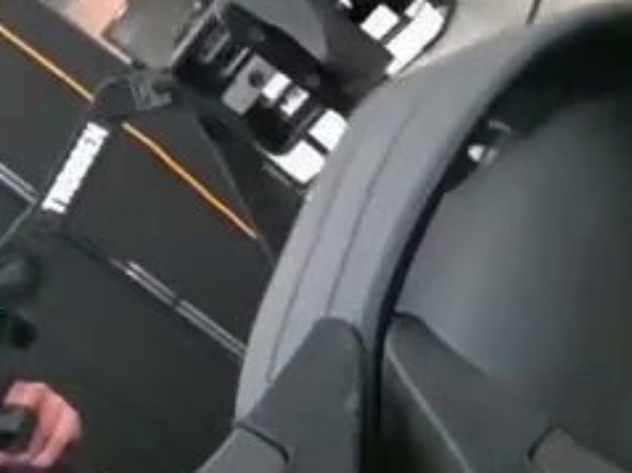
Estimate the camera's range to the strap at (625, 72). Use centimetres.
14.7
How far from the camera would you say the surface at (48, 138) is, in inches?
84.7
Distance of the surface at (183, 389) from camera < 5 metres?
Yes.
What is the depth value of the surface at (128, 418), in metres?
2.221
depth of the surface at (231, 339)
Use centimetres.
241.4
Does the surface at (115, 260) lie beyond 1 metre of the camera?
Yes.
